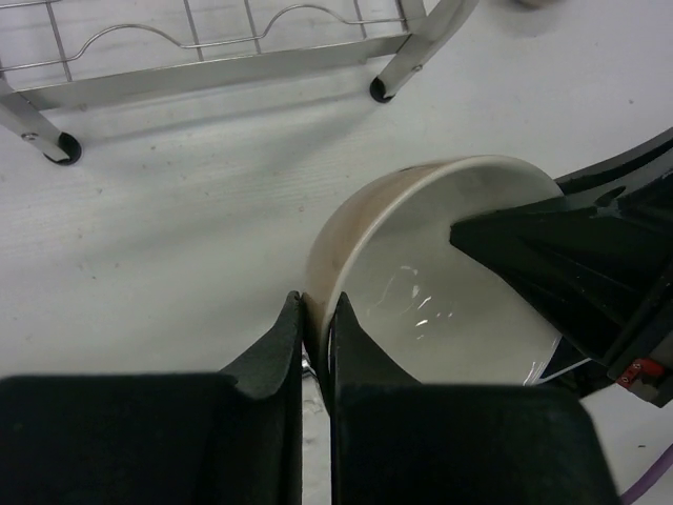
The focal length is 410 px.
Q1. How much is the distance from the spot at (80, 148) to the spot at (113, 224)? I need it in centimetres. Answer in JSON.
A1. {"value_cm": 6}

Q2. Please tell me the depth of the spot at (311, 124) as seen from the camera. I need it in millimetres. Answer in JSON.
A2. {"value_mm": 348}

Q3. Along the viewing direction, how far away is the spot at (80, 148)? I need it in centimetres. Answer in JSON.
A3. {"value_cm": 30}

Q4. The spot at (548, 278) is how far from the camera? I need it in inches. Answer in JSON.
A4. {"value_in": 6}

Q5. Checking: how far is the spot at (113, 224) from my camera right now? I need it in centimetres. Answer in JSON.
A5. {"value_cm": 30}

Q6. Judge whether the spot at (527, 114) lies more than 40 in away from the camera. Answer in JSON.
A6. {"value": false}

